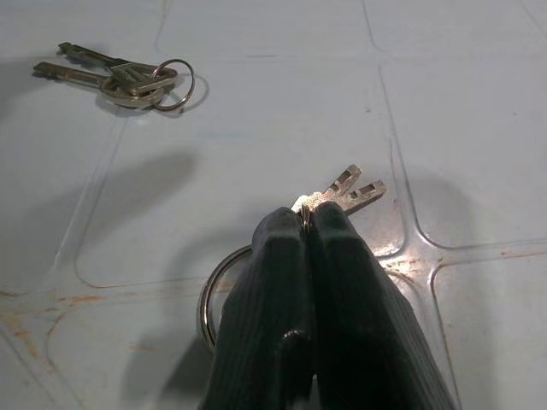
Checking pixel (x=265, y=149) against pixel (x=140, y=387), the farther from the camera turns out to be pixel (x=265, y=149).
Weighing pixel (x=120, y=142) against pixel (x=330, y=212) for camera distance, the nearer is pixel (x=330, y=212).
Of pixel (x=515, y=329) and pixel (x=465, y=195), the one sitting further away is pixel (x=465, y=195).
